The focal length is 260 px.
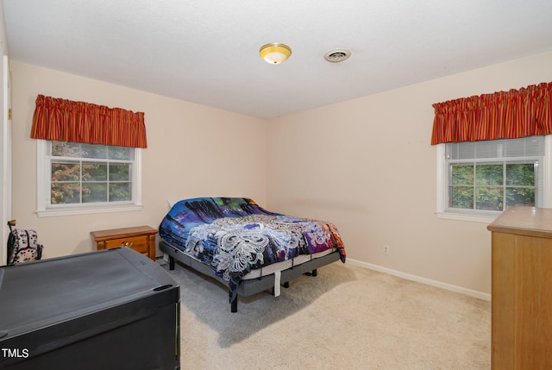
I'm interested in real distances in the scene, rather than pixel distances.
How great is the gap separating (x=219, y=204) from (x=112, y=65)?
85.8 inches

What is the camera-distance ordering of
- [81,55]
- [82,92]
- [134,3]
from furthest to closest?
[82,92]
[81,55]
[134,3]

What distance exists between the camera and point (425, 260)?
3137 millimetres

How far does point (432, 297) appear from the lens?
9.01 ft

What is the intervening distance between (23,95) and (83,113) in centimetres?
52

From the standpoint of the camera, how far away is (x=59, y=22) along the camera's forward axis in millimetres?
2021

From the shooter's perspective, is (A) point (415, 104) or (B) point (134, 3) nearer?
(B) point (134, 3)

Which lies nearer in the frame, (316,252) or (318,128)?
(316,252)

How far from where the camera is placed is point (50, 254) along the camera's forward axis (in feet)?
9.57

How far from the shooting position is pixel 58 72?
2930 millimetres

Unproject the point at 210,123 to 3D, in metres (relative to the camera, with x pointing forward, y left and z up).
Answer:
(4.31, 1.08, 1.02)

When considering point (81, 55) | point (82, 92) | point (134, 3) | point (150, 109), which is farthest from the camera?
point (150, 109)

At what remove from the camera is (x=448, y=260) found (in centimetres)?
296

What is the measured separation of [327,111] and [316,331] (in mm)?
3117

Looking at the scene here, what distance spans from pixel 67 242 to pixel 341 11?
3662 mm

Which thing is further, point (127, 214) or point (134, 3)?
point (127, 214)

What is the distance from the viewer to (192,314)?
7.80 ft

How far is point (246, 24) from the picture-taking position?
2004 mm

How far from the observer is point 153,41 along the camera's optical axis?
7.41ft

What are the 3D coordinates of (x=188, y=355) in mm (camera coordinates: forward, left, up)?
(1821, 615, -1200)

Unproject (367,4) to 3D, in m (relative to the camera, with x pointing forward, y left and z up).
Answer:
(1.78, -0.63, 1.24)

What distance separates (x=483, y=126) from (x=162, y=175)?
3.97 meters

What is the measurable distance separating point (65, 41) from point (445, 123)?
3870mm
